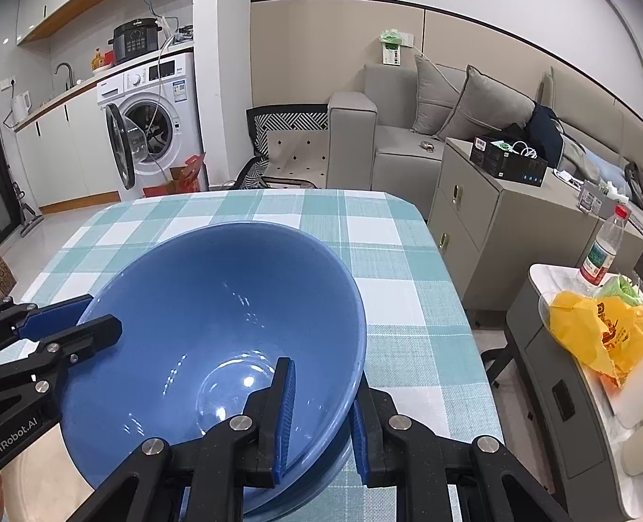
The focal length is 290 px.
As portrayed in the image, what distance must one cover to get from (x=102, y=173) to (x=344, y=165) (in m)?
1.584

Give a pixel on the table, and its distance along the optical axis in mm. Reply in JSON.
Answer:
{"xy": [400, 261], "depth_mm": 381}

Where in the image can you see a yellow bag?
(599,333)

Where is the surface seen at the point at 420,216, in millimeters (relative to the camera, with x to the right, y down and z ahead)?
(170, -79, 481)

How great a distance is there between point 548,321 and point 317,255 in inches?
19.27

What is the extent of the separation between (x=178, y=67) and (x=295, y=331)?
1476 millimetres

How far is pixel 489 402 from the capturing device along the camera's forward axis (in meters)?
0.216

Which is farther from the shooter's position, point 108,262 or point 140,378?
point 108,262

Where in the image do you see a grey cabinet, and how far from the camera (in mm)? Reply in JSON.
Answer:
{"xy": [485, 204], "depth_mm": 622}

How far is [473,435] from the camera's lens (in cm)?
19.2

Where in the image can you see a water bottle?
(604, 248)

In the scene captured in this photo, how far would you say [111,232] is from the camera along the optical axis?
1.464ft

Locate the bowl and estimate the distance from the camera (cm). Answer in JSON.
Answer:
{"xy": [219, 328], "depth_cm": 18.6}

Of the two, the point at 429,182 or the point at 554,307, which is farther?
the point at 429,182

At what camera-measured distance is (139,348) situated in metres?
0.158

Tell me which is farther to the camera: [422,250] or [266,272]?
[422,250]

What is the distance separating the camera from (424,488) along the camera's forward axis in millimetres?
46

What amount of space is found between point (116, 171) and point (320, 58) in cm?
143.4

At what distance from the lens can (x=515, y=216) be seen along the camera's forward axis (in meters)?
0.560

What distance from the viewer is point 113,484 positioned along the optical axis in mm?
40

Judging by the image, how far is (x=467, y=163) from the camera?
2.335 ft

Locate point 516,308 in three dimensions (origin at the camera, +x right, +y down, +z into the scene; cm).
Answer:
(45.0, 9.6, 56.0)
